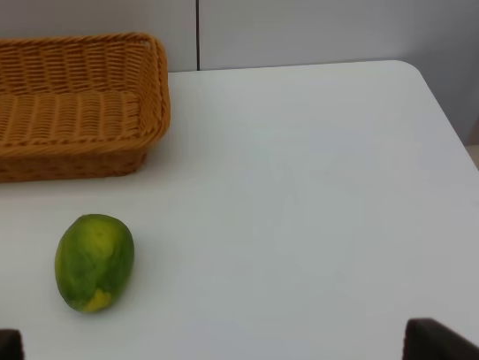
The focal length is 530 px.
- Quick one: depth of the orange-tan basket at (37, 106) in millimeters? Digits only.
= 623
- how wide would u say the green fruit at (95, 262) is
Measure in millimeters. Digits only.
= 61
